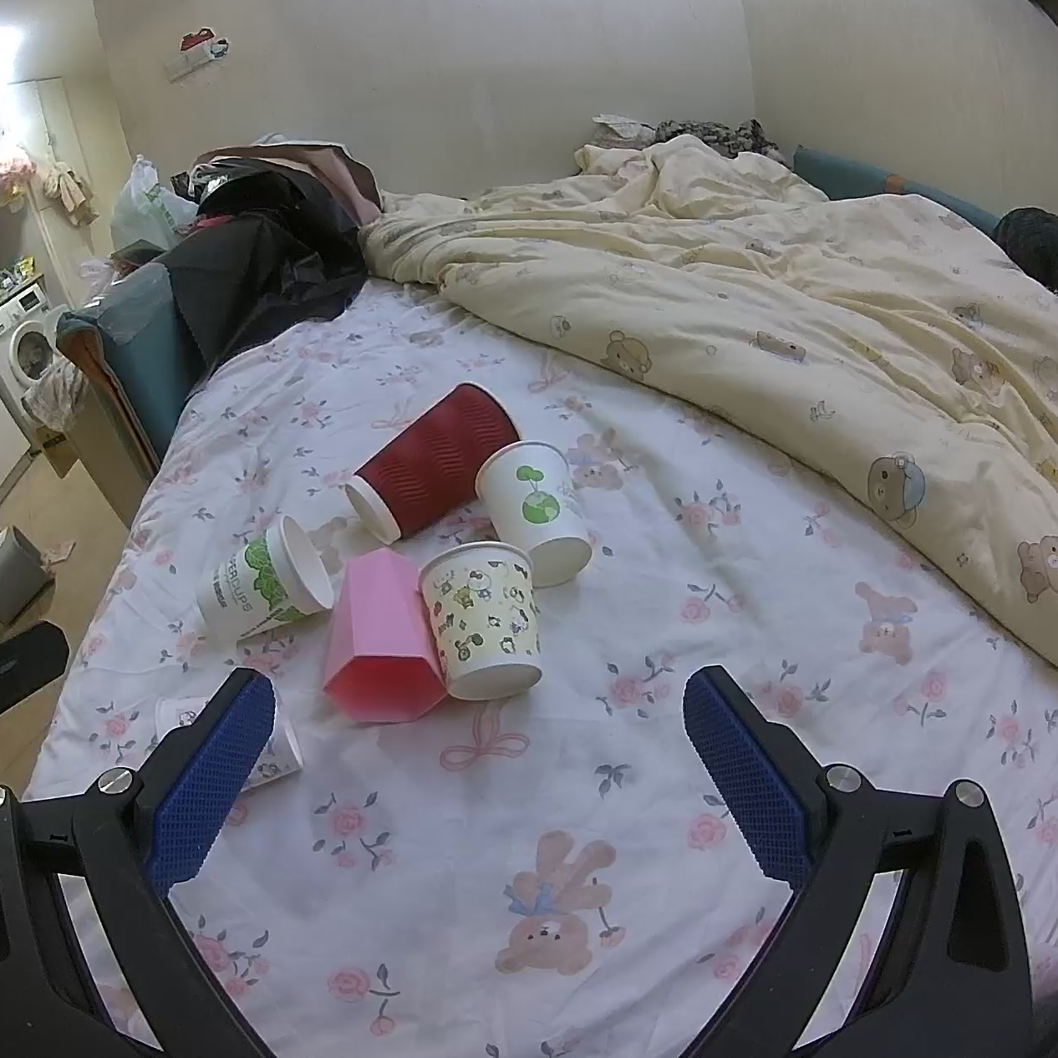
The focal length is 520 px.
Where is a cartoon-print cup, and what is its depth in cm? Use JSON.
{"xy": [483, 620], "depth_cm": 26.6}
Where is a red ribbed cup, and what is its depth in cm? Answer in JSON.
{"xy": [433, 461], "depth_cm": 38.5}
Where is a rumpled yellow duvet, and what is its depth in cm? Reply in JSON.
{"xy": [834, 307], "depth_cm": 46.1}
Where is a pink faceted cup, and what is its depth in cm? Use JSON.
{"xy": [378, 641], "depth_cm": 26.2}
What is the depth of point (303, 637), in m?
0.344
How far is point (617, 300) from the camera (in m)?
0.495
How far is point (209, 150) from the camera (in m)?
1.141
